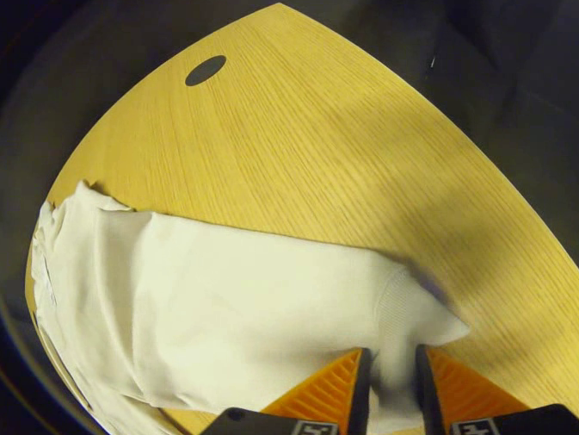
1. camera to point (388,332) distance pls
Around 11.9 centimeters
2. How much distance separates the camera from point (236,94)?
Around 22.9 centimeters
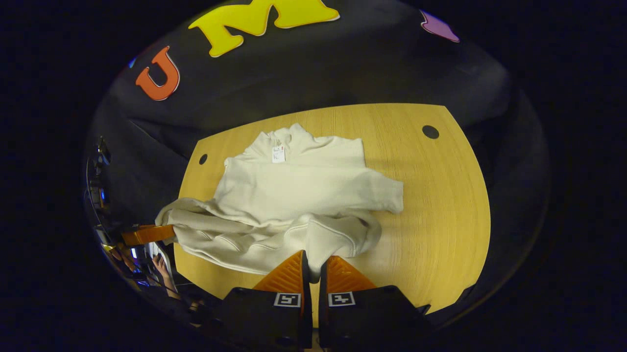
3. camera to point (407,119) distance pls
Around 38.8 centimeters
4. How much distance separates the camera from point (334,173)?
Around 36.6 centimeters
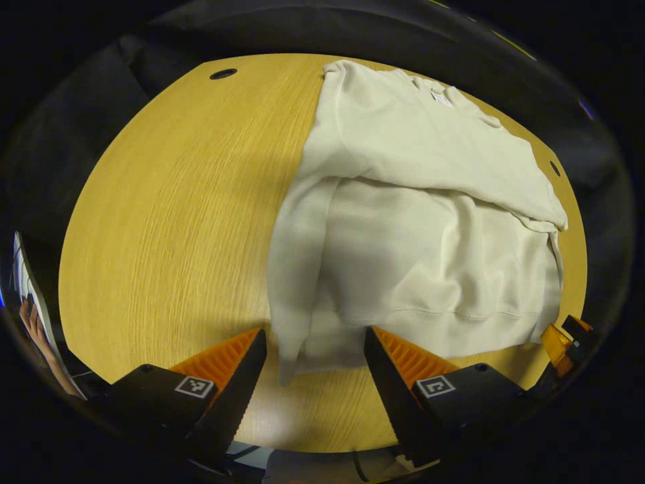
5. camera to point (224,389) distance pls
Around 6.0 centimeters
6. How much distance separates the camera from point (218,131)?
Around 16.6 centimeters
